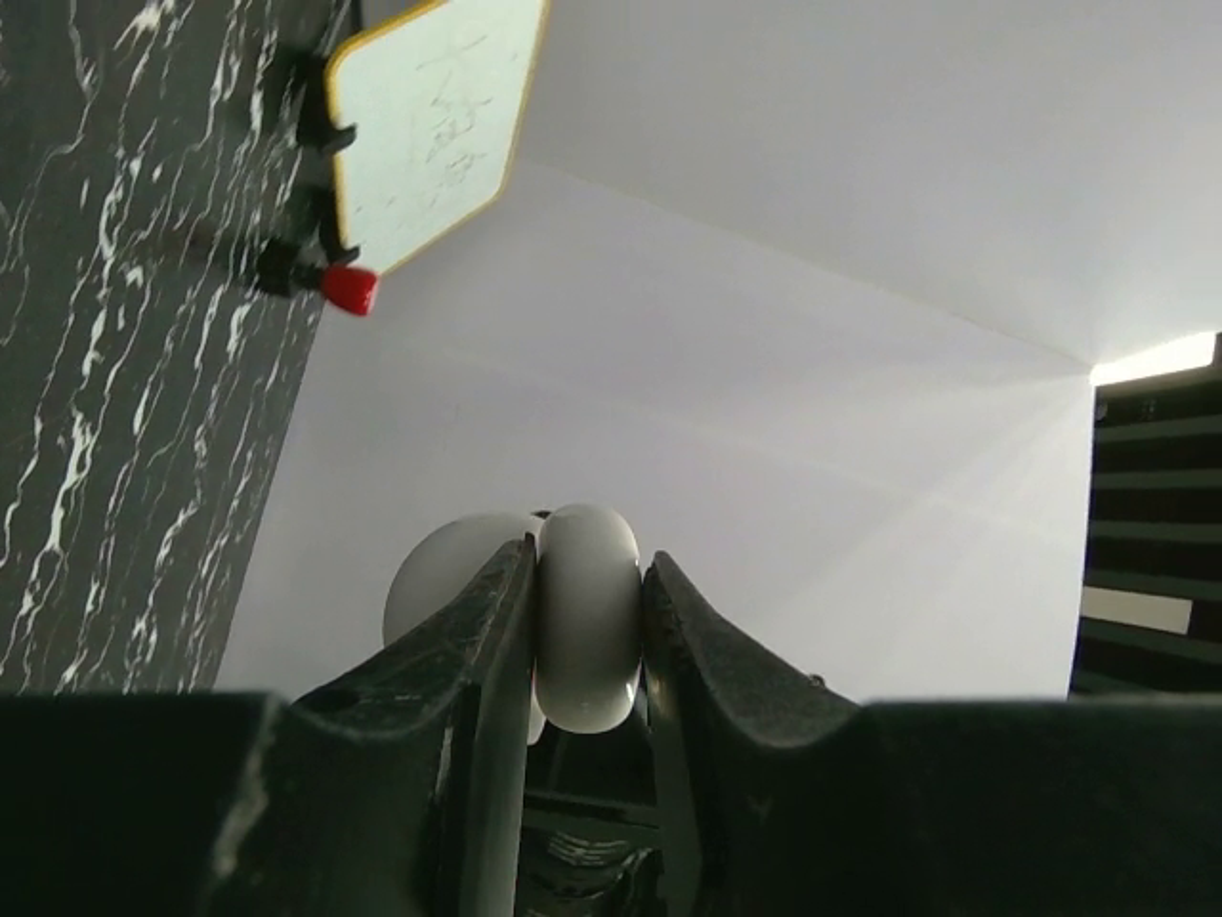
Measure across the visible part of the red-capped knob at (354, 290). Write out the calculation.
Actual size ≈ 4.1 cm
Edges: (321, 279), (375, 297)
Size in pixels = sqrt((375 - 321)^2 + (297 - 279)^2) = 57 px
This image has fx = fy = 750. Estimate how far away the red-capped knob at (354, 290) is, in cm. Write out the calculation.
Depth = focal length * actual size / size in pixels = 750 * 4.1 / 57 = 53.9 cm
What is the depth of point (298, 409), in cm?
76.1
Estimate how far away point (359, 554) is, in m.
0.764
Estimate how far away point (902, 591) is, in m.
0.873
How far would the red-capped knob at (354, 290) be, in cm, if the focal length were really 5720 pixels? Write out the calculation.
Depth = focal length * actual size / size in pixels = 5720 * 4.1 / 57 = 411.4 cm
